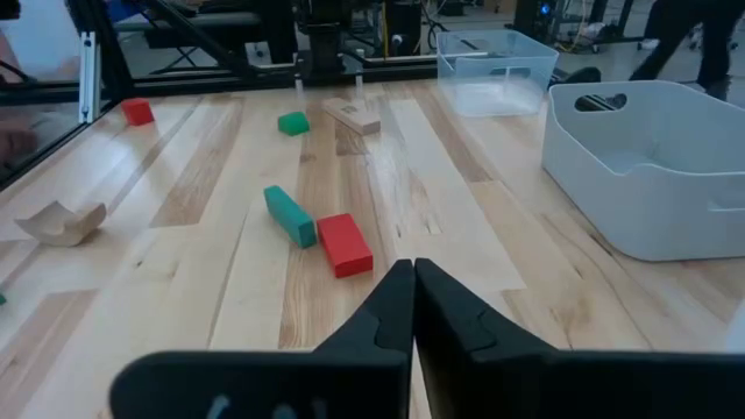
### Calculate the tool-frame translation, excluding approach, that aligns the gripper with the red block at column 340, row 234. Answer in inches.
1.6 inches to the left, 2.8 inches down.

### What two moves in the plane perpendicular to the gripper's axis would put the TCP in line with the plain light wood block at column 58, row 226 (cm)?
28.5 centimetres to the left, 6.9 centimetres down.

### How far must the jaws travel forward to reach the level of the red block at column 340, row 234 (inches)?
7.2 inches.

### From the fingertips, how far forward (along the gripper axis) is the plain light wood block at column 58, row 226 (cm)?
19.6 centimetres.

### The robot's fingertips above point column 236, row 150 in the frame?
No.

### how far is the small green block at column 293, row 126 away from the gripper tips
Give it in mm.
437 millimetres.

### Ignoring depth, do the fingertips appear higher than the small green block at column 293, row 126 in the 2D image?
No.

